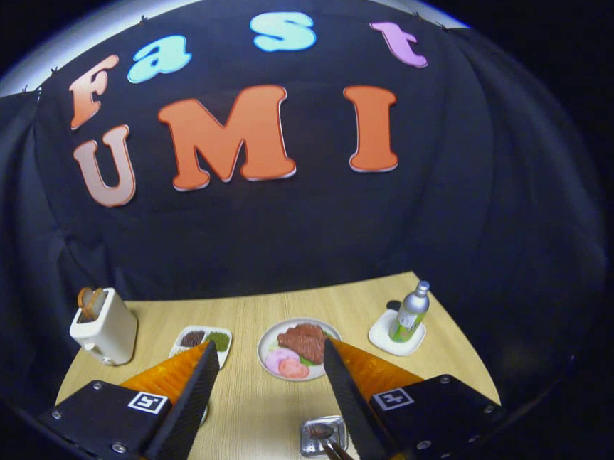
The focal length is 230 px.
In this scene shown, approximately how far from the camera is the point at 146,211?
61.4 centimetres

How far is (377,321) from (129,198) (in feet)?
2.777

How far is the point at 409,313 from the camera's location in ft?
1.381

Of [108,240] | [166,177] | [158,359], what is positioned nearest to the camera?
[158,359]

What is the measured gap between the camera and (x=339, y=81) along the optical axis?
483 mm

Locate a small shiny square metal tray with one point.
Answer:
(315, 438)

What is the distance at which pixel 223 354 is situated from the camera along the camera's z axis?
451mm

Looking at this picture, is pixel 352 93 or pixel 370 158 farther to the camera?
pixel 370 158

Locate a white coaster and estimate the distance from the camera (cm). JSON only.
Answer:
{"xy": [383, 335], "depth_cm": 49.3}

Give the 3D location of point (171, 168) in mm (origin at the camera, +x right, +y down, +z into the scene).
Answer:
(-368, -209, 554)

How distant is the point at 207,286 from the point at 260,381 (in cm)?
51.3

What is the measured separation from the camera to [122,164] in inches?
20.39

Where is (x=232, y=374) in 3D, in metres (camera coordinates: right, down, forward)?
(-0.155, 0.369, 0.405)

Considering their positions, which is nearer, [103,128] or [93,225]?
[103,128]

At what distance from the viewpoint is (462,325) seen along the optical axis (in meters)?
0.796

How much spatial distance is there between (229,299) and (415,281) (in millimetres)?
611

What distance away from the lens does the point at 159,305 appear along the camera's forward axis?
64.3cm

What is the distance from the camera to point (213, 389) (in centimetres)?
35.7

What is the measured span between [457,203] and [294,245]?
0.611 metres
